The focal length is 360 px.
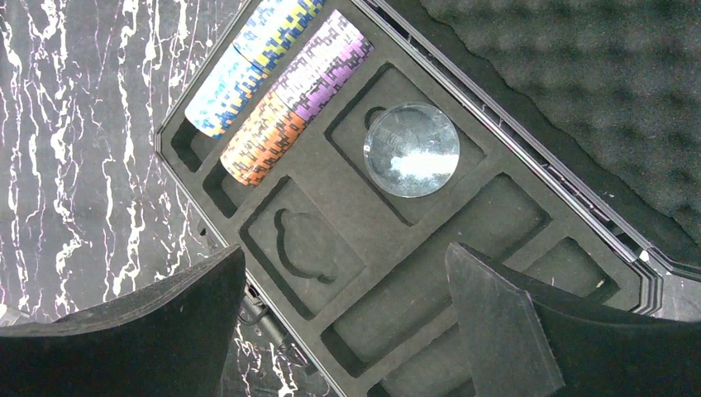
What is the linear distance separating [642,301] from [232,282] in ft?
0.696

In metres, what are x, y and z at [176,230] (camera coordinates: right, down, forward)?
(-0.187, 0.030, 0.382)

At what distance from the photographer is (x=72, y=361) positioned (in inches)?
2.21

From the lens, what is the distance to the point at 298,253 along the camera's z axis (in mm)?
291

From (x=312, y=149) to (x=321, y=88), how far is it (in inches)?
1.69

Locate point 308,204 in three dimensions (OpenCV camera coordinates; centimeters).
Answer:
(-3.2, 0.2, 27.4)

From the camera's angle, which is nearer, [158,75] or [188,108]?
[188,108]

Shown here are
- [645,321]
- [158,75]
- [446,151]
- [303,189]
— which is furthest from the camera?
[158,75]

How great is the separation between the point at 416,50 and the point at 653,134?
0.443 feet

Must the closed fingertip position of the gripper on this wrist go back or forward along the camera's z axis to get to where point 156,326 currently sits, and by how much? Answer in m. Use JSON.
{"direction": "back", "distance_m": 0.069}

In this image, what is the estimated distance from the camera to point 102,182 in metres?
0.420

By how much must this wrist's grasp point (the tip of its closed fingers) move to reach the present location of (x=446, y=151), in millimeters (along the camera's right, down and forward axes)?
(63, -51, 81)

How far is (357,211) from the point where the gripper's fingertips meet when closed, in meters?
0.099

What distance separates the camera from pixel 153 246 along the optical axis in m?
0.396

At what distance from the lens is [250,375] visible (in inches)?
14.10

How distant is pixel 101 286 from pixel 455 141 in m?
0.447

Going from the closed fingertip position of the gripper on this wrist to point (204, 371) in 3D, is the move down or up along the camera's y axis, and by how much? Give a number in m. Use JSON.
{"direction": "down", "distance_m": 0.031}

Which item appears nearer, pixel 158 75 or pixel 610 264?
pixel 610 264

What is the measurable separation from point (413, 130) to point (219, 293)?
0.165 meters

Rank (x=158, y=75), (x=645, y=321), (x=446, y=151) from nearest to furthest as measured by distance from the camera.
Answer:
(x=645, y=321)
(x=446, y=151)
(x=158, y=75)

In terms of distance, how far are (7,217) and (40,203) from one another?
0.260 ft

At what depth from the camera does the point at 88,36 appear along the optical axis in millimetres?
413

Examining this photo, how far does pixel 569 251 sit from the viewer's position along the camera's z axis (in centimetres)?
22.2

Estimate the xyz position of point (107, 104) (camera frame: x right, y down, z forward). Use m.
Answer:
(-0.280, -0.112, 0.408)

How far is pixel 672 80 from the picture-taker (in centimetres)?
16.0

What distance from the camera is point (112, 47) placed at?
40.0 centimetres

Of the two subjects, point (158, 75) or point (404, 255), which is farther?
point (158, 75)
